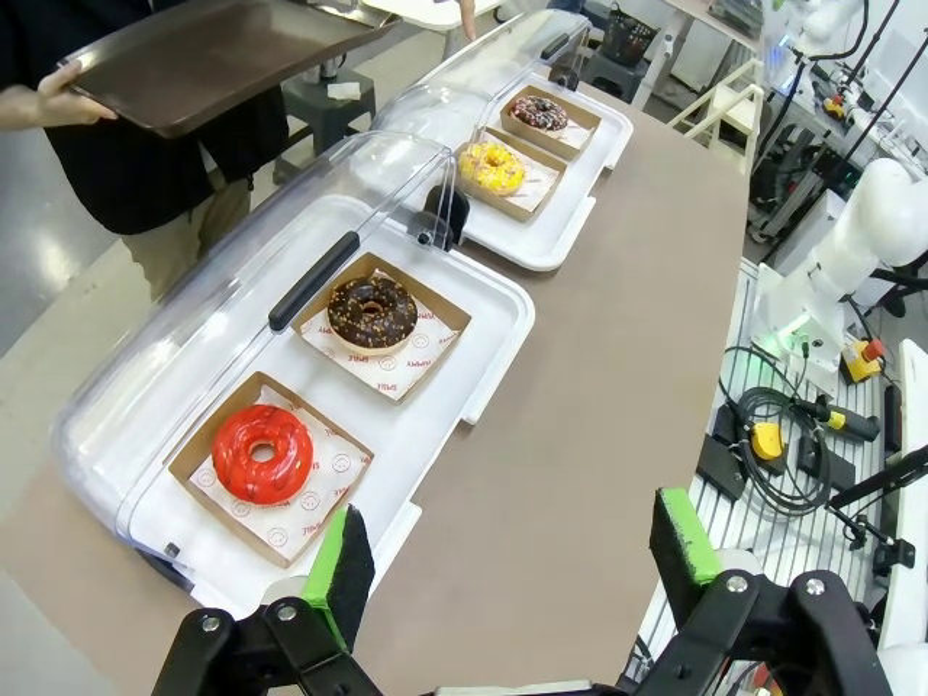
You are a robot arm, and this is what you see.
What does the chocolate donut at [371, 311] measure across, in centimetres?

Approx. 9.2 centimetres

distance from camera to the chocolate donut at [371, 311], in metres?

Approx. 0.528 metres

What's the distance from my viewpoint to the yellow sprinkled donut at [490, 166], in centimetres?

Approx. 69.8 centimetres

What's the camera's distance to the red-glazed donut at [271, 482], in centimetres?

Approx. 42.2 centimetres

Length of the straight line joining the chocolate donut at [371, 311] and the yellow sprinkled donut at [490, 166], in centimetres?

Approx. 30.5 centimetres

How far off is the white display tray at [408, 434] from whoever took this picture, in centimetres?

Approx. 50.2 centimetres

